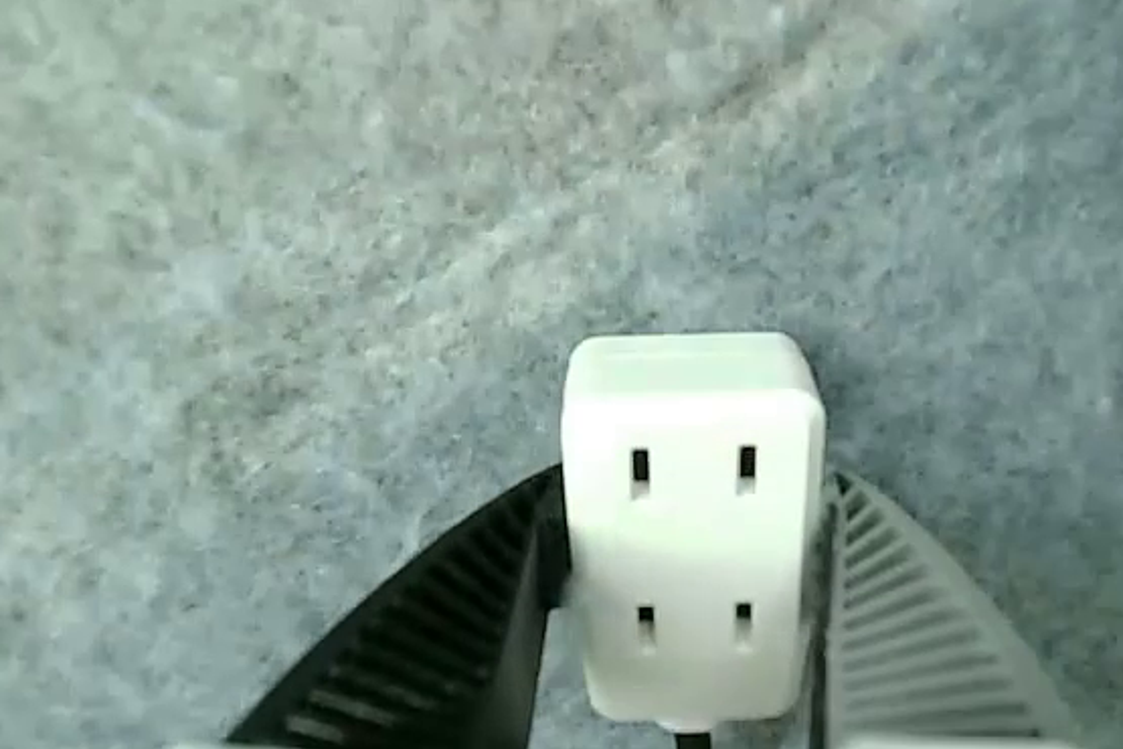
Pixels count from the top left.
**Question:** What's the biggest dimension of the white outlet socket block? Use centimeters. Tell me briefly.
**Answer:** I'd say 5.4 cm.

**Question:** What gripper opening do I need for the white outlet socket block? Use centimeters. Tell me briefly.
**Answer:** Looks like 3.0 cm.

